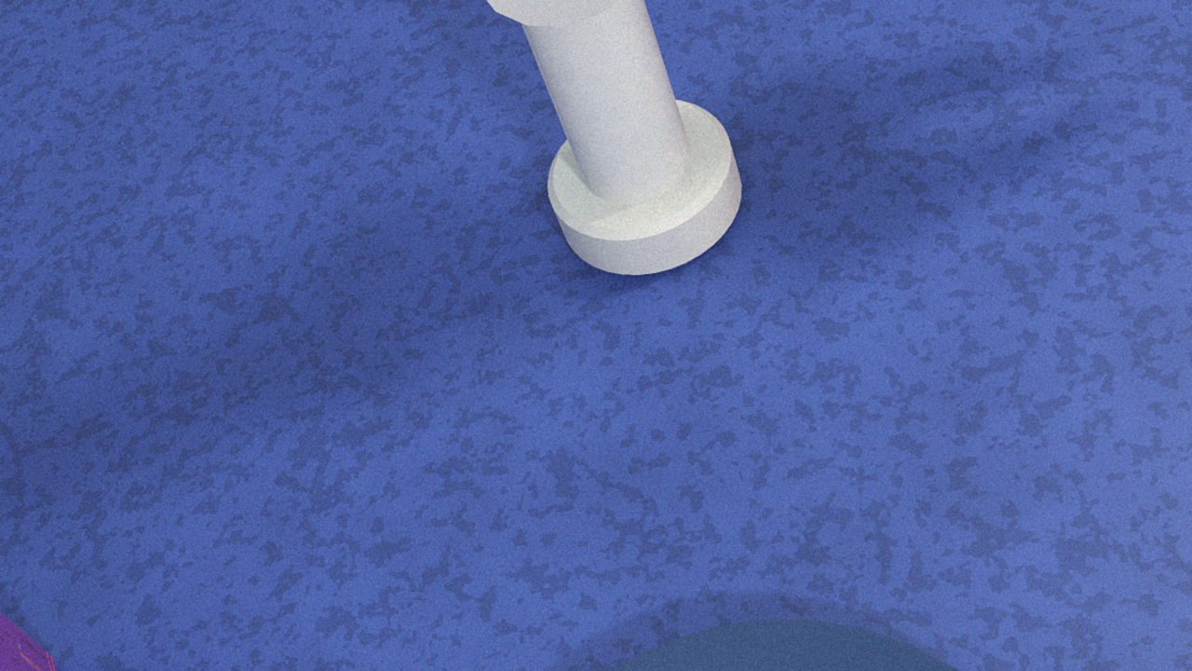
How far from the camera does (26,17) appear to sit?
1106 millimetres

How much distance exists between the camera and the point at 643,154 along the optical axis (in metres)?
0.785

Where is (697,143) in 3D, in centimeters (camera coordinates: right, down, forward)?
(5.0, -9.6, 82.3)

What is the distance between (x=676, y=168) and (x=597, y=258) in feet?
0.200

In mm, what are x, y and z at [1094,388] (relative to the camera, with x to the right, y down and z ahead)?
(218, 23, 720)

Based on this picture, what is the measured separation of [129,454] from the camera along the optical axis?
84.5 cm

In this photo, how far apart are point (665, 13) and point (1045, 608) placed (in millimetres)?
426

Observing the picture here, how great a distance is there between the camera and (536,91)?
0.929m

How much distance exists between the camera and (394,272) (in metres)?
0.873

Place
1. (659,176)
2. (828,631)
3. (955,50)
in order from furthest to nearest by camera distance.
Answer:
(955,50) > (659,176) > (828,631)

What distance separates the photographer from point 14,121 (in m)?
1.040

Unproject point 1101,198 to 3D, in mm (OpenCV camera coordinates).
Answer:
(239, -65, 780)

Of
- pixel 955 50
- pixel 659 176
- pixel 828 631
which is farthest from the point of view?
pixel 955 50

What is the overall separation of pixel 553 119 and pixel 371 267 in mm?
131

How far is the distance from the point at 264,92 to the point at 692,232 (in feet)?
1.059

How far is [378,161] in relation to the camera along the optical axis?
3.047 feet

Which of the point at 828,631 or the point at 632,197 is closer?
the point at 828,631

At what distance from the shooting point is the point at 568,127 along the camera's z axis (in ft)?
2.564

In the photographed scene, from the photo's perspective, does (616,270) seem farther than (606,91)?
Yes

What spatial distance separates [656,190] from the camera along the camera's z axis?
805mm

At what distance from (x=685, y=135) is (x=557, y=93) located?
83 millimetres

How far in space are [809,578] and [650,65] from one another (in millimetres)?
243
